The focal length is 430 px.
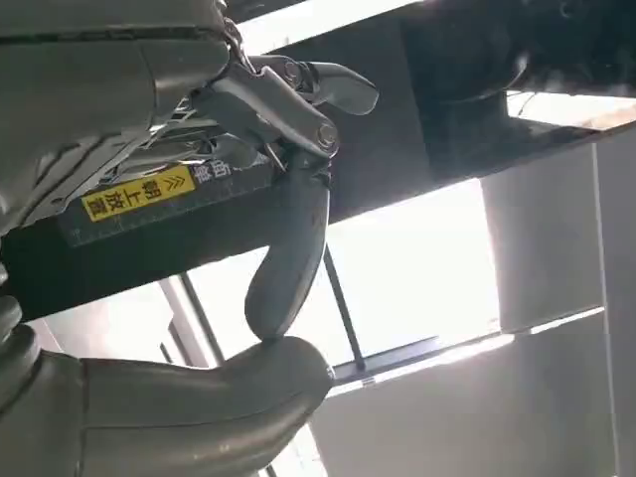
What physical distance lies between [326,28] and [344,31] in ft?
0.044

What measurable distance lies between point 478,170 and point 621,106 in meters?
0.137

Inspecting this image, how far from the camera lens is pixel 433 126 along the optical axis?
1.166 ft

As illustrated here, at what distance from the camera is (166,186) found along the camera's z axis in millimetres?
308

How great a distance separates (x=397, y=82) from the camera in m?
0.341

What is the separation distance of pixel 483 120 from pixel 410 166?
2.76 inches

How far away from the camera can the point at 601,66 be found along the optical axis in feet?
1.217

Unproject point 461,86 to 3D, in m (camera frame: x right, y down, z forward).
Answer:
(0.114, -0.121, 0.352)

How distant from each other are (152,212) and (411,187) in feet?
0.679

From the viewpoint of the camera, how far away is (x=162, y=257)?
0.325 m

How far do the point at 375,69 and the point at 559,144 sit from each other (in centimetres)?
17.6

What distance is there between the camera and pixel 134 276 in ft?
1.081

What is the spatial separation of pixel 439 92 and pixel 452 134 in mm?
35

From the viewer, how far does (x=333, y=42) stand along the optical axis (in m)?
0.321

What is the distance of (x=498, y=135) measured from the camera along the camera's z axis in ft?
1.206

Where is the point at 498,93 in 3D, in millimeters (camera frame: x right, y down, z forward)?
(145, -117, 360)

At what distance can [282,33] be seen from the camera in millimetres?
313

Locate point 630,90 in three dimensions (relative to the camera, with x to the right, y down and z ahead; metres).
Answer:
(0.263, -0.125, 0.382)
